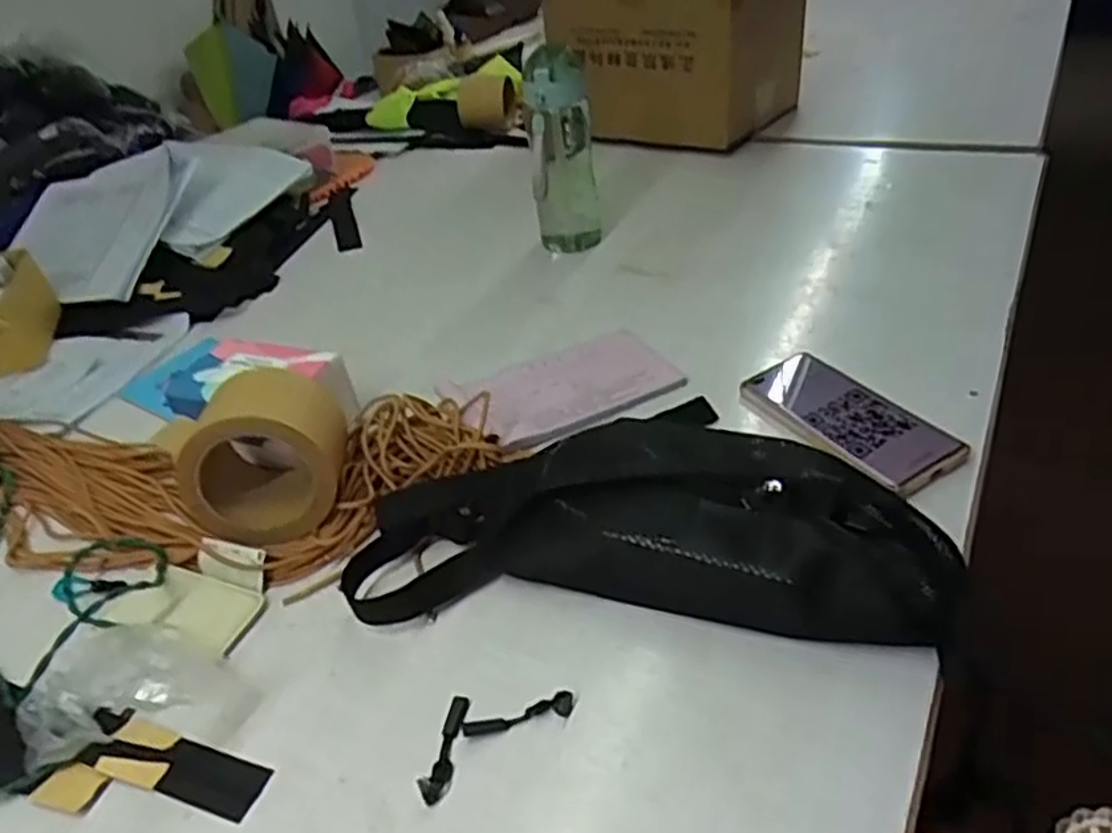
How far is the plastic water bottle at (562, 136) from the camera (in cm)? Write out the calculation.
Edges: (549, 43), (572, 252)
Actual size ≈ 23.7 cm
Apparent size = √((572 - 549)² + (252 - 43)²) = 210 px
Focal length ≈ 790 px
Distance from the camera = focal length × actual size / apparent size = 790 × 23.7 / 210 = 89.2 cm
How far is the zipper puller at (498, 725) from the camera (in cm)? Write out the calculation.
Edges: (460, 730), (575, 701)
Actual size ≈ 6.7 cm
Apparent size = √((575 - 460)² + (730 - 701)²) = 119 px
Distance from the camera = focal length × actual size / apparent size = 790 × 6.7 / 119 = 44.5 cm
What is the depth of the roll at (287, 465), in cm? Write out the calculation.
Edges: (261, 367), (261, 547)
Actual size ≈ 13.0 cm
Apparent size = 547 - 367 = 180 px
Distance from the camera = focal length × actual size / apparent size = 790 × 13.0 / 180 = 57.1 cm
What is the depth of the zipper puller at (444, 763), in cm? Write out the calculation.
Edges: (469, 700), (425, 804)
Actual size ≈ 6.2 cm
Apparent size = √((469 - 425)² + (804 - 700)²) = 113 px
Distance from the camera = focal length × actual size / apparent size = 790 × 6.2 / 113 = 43.3 cm
